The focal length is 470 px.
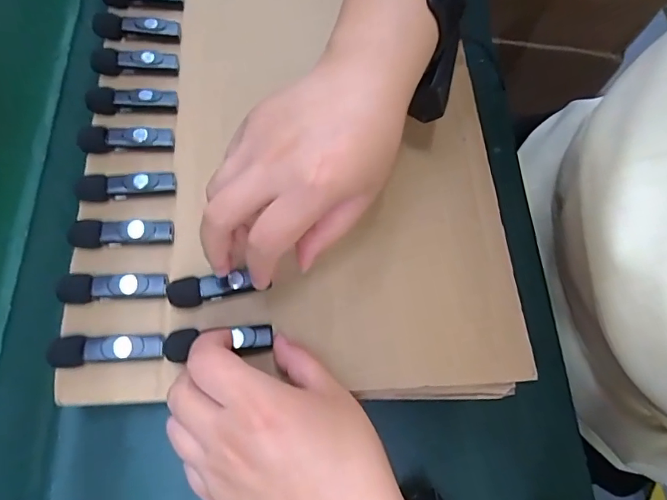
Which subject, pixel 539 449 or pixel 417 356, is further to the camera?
pixel 539 449

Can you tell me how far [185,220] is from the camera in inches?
12.71

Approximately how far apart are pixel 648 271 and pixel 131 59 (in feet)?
1.20

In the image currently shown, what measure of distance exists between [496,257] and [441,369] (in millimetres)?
106

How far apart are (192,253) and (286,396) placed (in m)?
0.14

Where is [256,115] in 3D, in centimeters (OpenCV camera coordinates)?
(-4.3, -7.4, 24.9)

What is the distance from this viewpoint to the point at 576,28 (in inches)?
28.01

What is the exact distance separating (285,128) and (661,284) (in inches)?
8.15

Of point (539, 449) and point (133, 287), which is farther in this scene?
point (539, 449)

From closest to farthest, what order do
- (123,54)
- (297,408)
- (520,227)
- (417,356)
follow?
(297,408)
(417,356)
(123,54)
(520,227)

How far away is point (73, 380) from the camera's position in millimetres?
274

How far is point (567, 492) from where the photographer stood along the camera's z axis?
33.4 cm

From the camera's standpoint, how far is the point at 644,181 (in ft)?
0.83

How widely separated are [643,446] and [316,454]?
12.31 inches

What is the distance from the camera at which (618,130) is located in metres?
0.26

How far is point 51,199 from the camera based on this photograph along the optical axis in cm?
37.3

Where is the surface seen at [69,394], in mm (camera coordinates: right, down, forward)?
(-157, 85, 274)

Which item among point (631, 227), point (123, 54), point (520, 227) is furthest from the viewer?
point (520, 227)

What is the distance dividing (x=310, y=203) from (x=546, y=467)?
26.0 cm

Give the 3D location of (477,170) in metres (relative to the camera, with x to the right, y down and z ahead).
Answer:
(0.115, -0.064, 0.375)

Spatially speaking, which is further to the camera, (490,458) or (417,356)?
(490,458)

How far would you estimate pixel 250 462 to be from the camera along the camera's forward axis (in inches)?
8.59

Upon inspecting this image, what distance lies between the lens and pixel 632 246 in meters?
0.26
